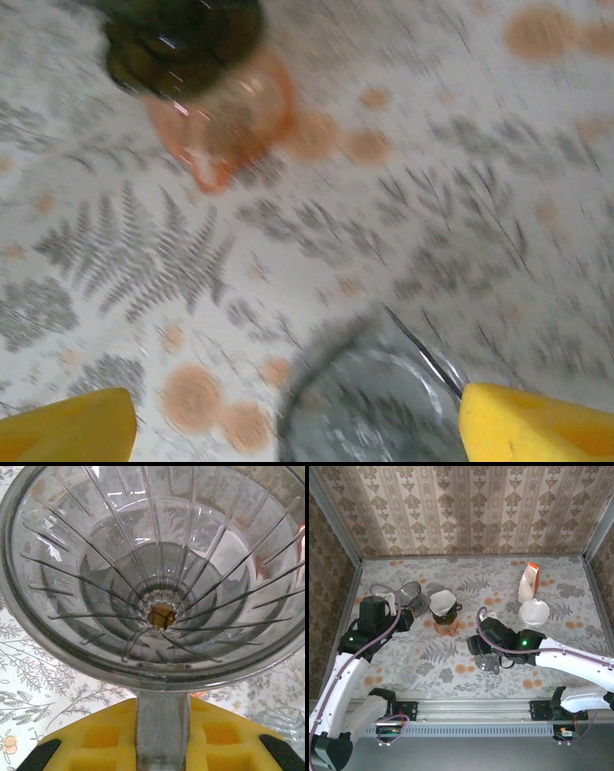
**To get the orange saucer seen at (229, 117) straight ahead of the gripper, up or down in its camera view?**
up

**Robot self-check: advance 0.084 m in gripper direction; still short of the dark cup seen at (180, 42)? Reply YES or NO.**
YES

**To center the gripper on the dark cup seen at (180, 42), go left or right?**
left

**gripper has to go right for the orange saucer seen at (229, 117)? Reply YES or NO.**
NO

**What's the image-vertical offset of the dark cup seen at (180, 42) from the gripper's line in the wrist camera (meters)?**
up 0.081 m

